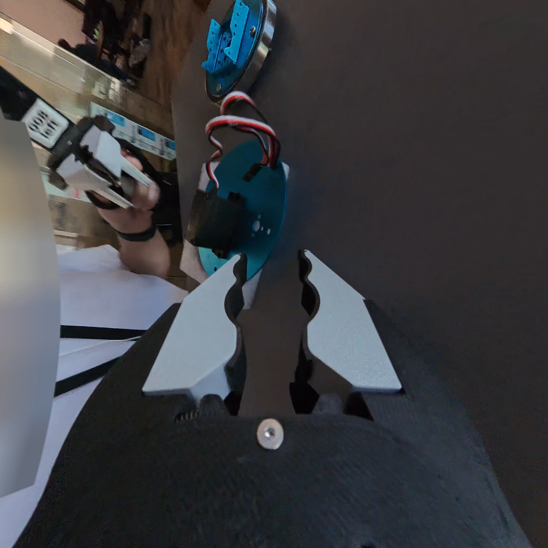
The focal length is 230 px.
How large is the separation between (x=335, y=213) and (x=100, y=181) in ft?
0.657

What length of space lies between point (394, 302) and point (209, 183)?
195 millimetres

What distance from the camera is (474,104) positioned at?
0.099 metres

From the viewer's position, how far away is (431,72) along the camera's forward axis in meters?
0.111

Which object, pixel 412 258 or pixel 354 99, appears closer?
pixel 412 258

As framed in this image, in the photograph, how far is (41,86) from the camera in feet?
7.639

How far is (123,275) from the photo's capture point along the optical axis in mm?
382

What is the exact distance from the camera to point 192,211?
6.84 inches

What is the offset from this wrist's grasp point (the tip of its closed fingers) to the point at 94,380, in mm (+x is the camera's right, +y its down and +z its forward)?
(-199, 132, 103)

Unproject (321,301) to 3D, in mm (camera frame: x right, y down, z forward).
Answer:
(19, 11, 94)

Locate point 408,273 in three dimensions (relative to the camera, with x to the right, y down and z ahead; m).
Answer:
(0.065, 0.000, 0.111)

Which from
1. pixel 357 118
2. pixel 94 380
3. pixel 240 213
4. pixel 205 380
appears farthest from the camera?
pixel 94 380

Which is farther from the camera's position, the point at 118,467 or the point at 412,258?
the point at 412,258

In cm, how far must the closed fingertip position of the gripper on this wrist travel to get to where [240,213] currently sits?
5.3

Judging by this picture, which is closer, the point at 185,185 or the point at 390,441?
the point at 390,441

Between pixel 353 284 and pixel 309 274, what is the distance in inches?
1.38

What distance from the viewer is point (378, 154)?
12.6 centimetres

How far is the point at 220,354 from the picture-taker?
72mm

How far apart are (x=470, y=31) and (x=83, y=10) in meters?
8.186

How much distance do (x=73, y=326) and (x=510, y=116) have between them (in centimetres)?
40.4

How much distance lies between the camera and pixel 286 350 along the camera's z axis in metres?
0.158

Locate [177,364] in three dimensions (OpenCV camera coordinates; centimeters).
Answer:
(-2.9, 2.7, 6.9)

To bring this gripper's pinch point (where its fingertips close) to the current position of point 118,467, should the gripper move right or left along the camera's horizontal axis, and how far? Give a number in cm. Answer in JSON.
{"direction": "left", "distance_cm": 2.9}

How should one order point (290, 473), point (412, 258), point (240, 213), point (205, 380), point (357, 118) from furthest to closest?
point (240, 213) → point (357, 118) → point (412, 258) → point (205, 380) → point (290, 473)

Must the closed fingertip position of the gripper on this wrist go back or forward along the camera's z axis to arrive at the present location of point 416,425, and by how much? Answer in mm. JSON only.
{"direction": "back", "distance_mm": 98}

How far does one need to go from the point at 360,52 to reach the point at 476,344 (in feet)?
0.559

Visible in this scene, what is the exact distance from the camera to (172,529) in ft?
0.126
